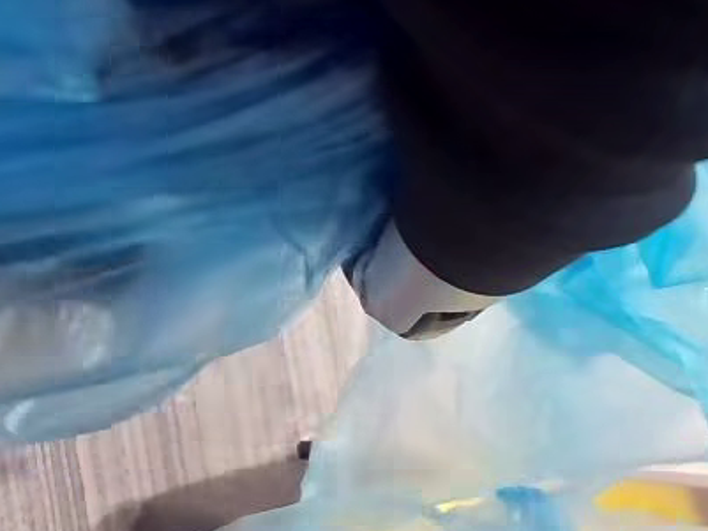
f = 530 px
[request] The blue bag at (41, 196) and pixel (209, 471): which is further from the camera?
[reply] pixel (209, 471)
[request] how far is it pixel (668, 142) to the blue bag at (41, 196)
Roughly is fine.
[reply] 10 cm
[request] What distance separates pixel (140, 447) from the camera? Roughly is fine.
[reply] 67 cm
[request] Tell me the distance between pixel (126, 401) and pixel (168, 29). Roughly is fine.
[reply] 16 cm
